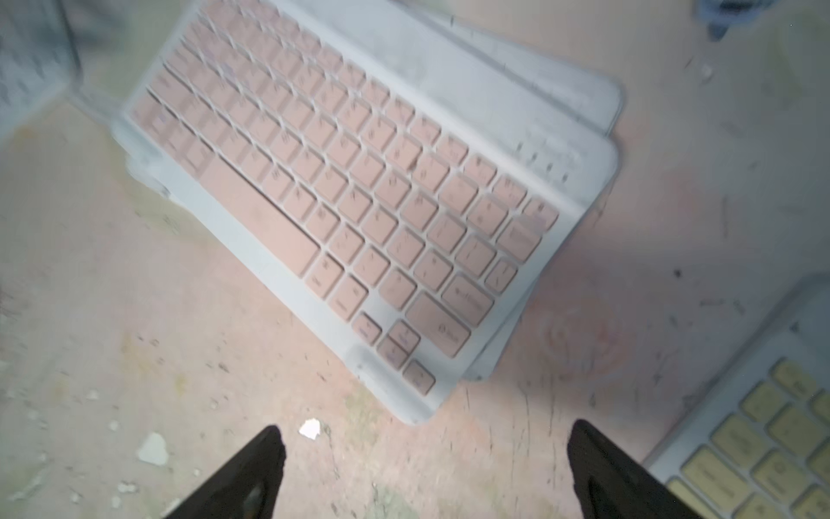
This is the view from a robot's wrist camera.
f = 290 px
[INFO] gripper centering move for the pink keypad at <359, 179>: Left 3.3 cm, up 5.8 cm.
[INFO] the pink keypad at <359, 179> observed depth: 15.6 cm.
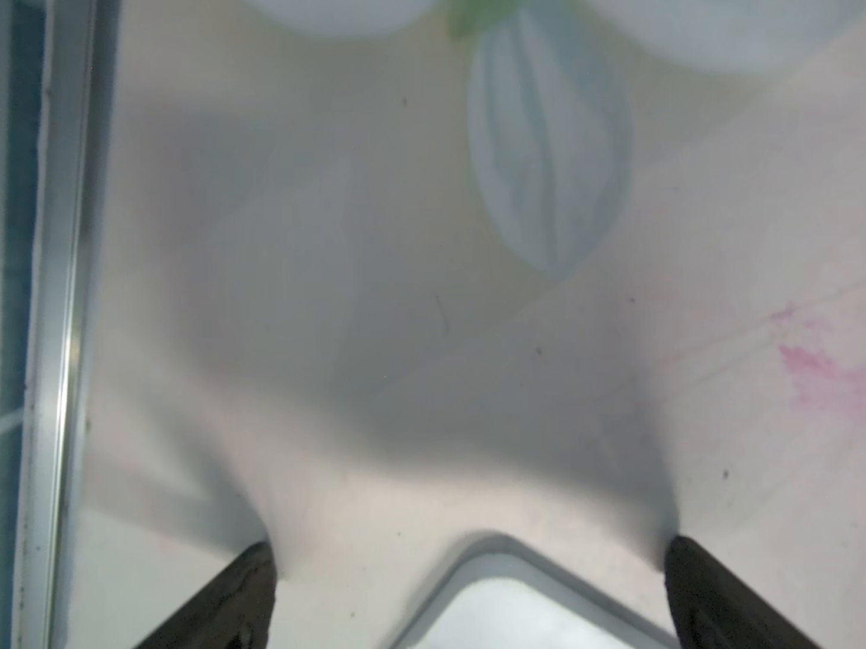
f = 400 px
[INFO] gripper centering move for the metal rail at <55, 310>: Left 8.1 cm, up 5.5 cm.
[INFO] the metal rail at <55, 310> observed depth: 7.7 cm.
